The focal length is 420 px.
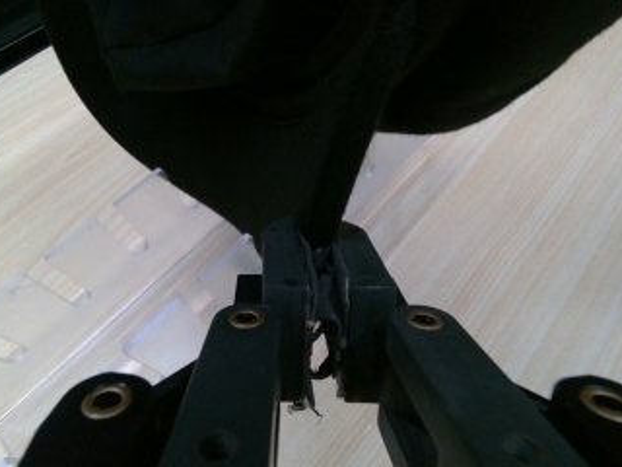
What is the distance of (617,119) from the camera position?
305 mm

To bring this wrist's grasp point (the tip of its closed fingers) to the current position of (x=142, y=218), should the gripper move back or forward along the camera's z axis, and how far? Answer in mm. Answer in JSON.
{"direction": "forward", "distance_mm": 96}

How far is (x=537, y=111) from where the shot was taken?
0.315 m

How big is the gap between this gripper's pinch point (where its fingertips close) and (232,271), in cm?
7.4

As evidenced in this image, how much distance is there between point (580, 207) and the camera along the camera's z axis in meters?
0.265

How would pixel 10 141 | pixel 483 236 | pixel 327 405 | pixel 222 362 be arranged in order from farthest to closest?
1. pixel 10 141
2. pixel 483 236
3. pixel 327 405
4. pixel 222 362

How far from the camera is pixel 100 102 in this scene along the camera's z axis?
18.5 centimetres

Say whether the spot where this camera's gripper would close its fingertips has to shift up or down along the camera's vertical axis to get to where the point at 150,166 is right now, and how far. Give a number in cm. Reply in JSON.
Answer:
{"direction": "up", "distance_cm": 4.0}

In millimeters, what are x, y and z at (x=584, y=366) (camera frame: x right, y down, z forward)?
(129, 64, 211)

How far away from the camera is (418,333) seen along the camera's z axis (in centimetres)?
7.3

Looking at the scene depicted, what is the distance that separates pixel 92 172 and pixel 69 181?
0.060ft

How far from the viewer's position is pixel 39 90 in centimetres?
36.7

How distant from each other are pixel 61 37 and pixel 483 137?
26.3 centimetres

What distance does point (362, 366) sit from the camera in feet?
0.279

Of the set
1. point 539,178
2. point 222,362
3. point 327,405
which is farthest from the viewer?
point 539,178

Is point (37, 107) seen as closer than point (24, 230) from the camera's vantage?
No

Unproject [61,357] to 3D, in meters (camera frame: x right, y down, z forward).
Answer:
(-0.134, 0.066, 0.214)

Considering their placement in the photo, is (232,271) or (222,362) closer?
(222,362)

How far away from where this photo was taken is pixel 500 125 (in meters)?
0.309

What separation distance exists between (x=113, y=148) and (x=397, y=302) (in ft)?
0.984

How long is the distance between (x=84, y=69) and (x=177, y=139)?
5.0 cm

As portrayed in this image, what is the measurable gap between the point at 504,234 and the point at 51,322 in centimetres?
25.2

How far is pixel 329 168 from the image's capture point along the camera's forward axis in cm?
8.8

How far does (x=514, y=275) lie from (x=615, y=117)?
0.156 m

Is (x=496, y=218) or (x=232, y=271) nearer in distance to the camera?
(x=232, y=271)

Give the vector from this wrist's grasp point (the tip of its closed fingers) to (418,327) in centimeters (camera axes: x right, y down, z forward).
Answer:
(1.8, 1.0, -3.8)

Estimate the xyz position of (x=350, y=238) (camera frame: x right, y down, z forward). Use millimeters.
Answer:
(10, 1, 108)
